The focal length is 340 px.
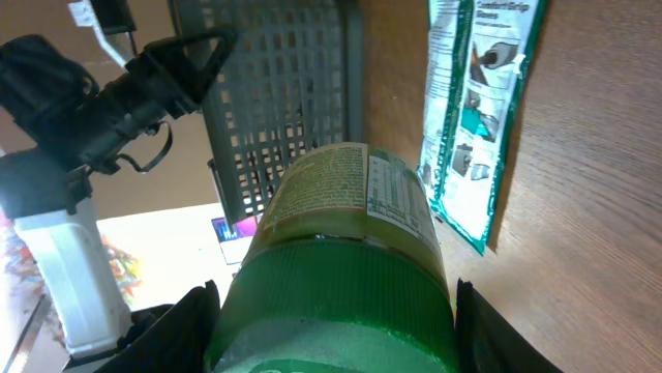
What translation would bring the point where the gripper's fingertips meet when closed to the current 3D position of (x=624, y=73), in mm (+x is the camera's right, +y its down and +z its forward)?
(182, -104, 109)

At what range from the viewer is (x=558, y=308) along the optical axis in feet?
0.935

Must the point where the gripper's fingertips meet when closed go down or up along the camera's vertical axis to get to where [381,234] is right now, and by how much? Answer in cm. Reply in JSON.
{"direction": "up", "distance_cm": 2.2}

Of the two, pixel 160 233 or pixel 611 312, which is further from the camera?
pixel 160 233

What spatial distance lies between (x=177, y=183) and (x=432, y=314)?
96.4cm

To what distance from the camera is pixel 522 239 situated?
308 mm

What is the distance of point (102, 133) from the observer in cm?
34.9

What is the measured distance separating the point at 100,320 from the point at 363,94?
1.672 feet

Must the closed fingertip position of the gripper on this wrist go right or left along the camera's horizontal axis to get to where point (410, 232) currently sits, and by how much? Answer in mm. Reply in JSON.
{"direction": "right", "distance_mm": 23}

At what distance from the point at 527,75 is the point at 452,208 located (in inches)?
6.37

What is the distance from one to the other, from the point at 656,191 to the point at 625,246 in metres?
0.044

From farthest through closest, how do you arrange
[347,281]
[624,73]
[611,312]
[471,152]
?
[471,152] → [611,312] → [624,73] → [347,281]

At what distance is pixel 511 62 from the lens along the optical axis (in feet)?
0.875

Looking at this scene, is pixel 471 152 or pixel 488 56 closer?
pixel 488 56

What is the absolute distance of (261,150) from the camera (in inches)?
22.15

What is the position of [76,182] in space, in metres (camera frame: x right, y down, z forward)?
(-0.276, -0.003, 0.364)

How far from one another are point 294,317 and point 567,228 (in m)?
0.274

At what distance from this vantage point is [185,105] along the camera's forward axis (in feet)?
1.122

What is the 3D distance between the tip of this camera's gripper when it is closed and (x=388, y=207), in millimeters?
34

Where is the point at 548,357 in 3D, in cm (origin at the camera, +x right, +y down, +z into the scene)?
(20.3, 15.8, 30.6)

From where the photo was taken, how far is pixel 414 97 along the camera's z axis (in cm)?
44.1

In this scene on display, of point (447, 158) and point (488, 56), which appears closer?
point (488, 56)

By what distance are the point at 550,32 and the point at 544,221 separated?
148mm

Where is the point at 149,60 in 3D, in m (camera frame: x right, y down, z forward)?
(-0.171, -0.120, 0.319)

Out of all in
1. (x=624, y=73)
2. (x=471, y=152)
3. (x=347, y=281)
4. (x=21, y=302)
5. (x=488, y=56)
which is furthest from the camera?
(x=21, y=302)

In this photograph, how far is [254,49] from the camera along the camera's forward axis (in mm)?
492

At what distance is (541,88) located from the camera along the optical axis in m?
0.259
